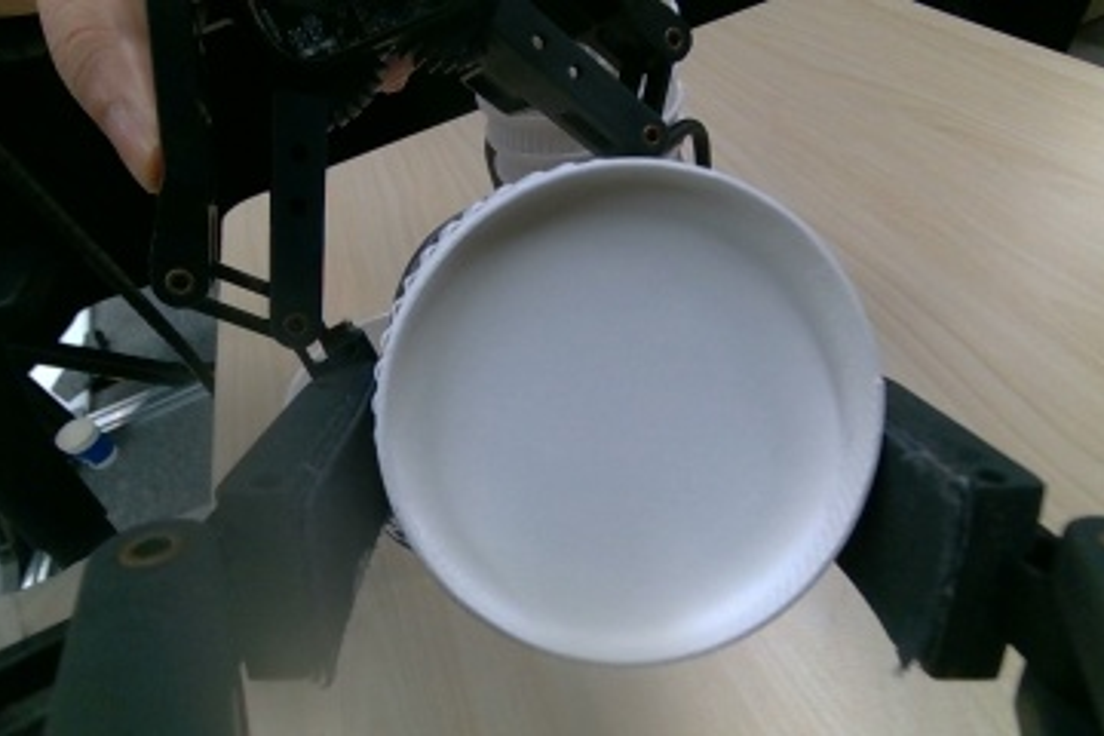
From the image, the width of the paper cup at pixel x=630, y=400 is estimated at 0.06m.
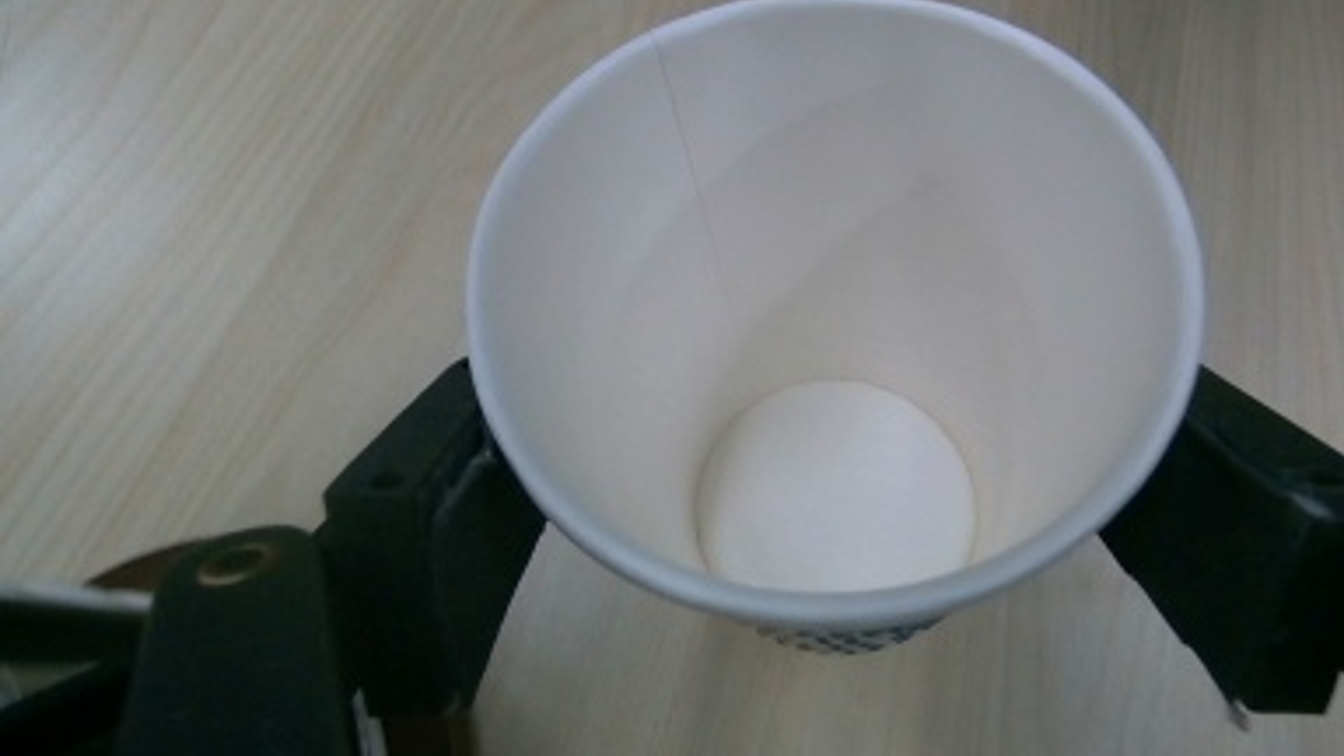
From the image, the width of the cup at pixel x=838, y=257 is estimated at 0.07m.
